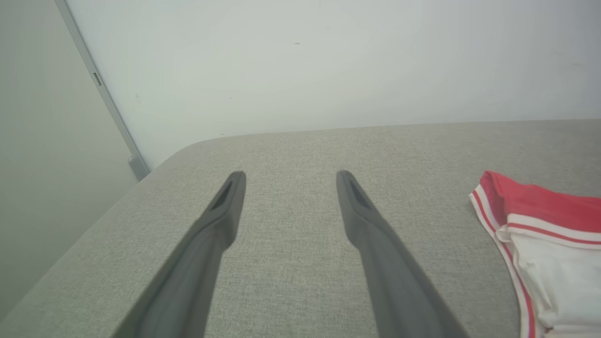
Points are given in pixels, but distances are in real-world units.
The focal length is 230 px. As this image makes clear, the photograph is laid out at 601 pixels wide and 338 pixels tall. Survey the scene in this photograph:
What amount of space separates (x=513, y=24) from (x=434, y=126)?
32.7 centimetres

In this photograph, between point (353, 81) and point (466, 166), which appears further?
point (353, 81)

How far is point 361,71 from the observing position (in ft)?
1.89

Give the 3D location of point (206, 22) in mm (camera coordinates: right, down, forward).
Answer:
(-238, -350, 570)

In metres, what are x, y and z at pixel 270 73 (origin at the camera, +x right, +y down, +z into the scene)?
(-0.079, -0.234, 0.612)

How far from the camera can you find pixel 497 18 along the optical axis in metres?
0.48

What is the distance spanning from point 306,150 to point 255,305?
0.26 meters

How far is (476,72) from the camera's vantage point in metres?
0.54

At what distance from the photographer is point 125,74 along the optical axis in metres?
0.68

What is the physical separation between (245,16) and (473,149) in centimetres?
56.0

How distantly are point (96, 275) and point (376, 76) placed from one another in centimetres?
63.5

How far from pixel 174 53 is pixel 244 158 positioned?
442 mm

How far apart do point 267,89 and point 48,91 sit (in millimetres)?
574

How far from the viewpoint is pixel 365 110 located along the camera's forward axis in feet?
2.04

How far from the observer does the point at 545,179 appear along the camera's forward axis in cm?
26.1

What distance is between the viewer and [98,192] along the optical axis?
0.69 metres

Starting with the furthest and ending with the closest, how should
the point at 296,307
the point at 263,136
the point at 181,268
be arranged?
1. the point at 263,136
2. the point at 296,307
3. the point at 181,268

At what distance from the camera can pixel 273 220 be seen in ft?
0.87

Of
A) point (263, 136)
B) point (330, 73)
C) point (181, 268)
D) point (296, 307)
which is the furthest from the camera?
point (330, 73)

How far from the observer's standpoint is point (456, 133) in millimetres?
392

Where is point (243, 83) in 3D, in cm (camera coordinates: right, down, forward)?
(-15.7, -21.5, 63.6)

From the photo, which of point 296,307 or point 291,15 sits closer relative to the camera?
point 296,307
